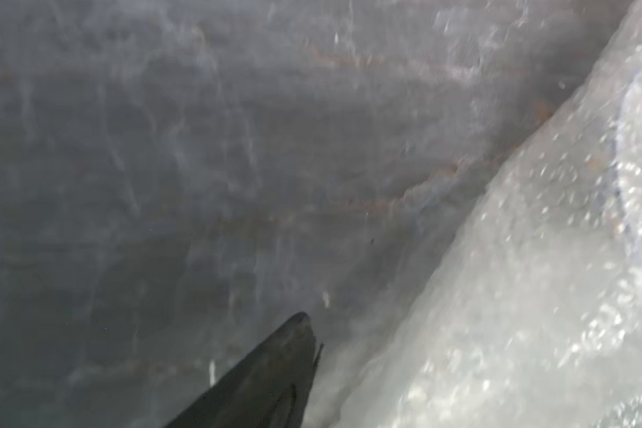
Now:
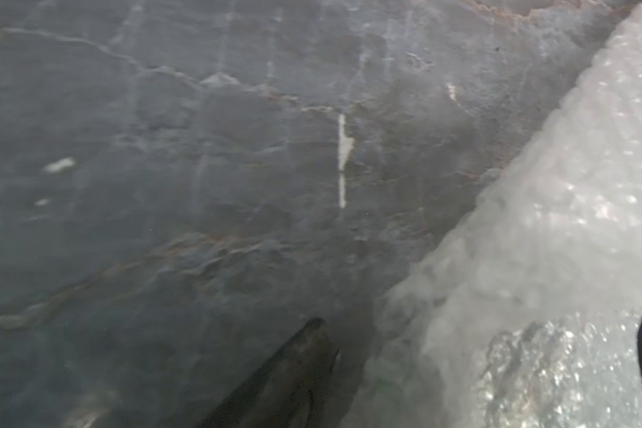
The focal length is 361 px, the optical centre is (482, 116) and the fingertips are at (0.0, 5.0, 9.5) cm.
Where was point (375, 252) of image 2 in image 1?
out of view
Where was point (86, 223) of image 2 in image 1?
out of view
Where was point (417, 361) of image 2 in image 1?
out of view
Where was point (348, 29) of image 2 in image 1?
[216, 276]
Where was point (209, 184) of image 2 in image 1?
out of view
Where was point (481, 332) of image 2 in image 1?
out of view
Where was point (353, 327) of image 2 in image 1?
out of view
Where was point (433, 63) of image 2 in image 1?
[305, 279]
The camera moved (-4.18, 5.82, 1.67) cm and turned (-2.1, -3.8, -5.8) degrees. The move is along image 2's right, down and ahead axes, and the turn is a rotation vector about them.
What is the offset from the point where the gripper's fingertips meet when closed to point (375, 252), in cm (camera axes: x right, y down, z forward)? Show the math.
Match in image 1: out of view, so can't triangulate
Depth by eye ≈ 10.0 cm
Right of the camera ≈ -3.0 cm
Down from the camera ≈ 3.5 cm
From the fingertips = (right, down, depth) − fingertips = (-3.0, 3.5, 10.0) − (0.0, 5.0, 9.5) = (-3.0, -1.5, 0.5) cm
Would the fingertips close on that exact spot? maybe
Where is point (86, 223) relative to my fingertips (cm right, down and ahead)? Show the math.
Match in image 1: out of view, so can't triangulate
Depth by eye ≈ 7.5 cm
Right of the camera = (x − centre x) × depth ÷ focal length = (86 − 482) × 7.5 ÷ 361 = -8.2 cm
Down from the camera = (y − centre y) × depth ÷ focal length = (223 − 116) × 7.5 ÷ 361 = 2.2 cm
From the fingertips = (right, down, depth) − fingertips = (-8.2, 2.2, 7.5) − (0.0, 5.0, 9.5) = (-8.2, -2.8, -2.0) cm
Would the fingertips close on that exact spot? no
